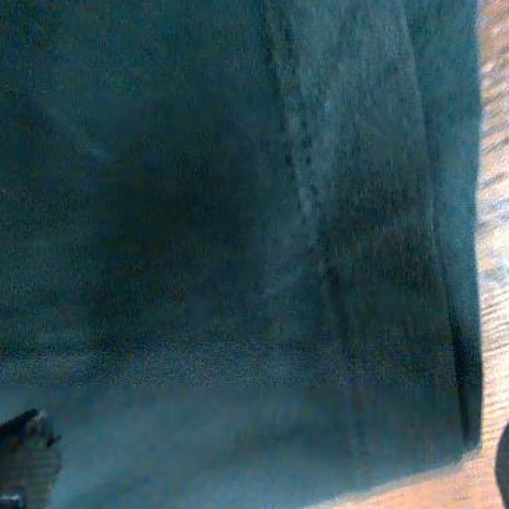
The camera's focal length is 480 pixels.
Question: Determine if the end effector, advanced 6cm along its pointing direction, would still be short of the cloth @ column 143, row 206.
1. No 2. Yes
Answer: 1. No

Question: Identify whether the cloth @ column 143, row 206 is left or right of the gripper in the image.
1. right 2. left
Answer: 2. left

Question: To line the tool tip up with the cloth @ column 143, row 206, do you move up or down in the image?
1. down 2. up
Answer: 2. up

